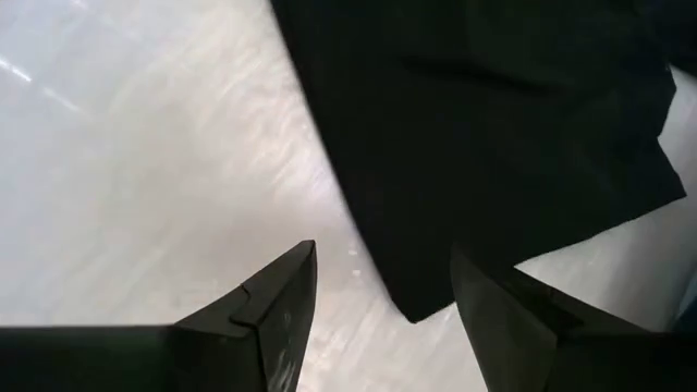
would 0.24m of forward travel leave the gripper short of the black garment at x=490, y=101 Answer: nope
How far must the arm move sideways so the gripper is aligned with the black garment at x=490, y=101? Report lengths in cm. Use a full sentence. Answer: Centering the tool tip on the black garment at x=490, y=101 calls for a sideways translation of 6.9cm to the right.
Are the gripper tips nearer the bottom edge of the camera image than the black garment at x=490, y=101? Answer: Yep.
